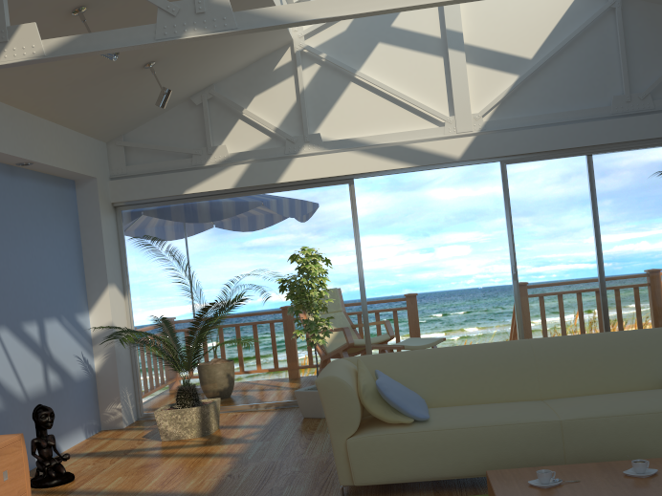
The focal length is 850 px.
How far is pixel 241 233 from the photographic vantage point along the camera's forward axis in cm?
765

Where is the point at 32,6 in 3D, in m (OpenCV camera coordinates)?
(-1.65, -1.34, 4.67)

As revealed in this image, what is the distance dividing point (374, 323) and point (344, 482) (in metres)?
4.49

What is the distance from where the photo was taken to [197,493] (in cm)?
479

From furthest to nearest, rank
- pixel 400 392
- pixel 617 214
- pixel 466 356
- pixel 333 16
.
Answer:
pixel 617 214 > pixel 466 356 > pixel 400 392 > pixel 333 16

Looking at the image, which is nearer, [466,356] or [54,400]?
[466,356]

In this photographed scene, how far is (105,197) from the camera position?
7.51 metres

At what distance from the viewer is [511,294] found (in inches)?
545

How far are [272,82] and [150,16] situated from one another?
2135 millimetres

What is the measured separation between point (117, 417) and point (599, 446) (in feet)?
14.6

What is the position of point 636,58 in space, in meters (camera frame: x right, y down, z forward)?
(2.59, -1.60, 7.35)

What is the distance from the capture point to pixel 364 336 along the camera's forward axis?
24.7ft

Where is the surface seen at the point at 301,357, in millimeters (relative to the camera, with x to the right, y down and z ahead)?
(-263, 989, 7587)

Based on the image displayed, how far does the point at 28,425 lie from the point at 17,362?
1.52 ft

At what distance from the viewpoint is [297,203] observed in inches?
300

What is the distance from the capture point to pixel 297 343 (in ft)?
24.9

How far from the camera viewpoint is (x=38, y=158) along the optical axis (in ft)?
20.2

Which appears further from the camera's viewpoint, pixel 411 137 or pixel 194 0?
pixel 411 137

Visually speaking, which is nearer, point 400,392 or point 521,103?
point 400,392

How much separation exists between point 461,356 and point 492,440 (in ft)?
2.70

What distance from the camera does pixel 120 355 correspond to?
7.41 metres

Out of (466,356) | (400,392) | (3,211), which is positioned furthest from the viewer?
(3,211)

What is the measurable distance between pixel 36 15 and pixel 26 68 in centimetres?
66
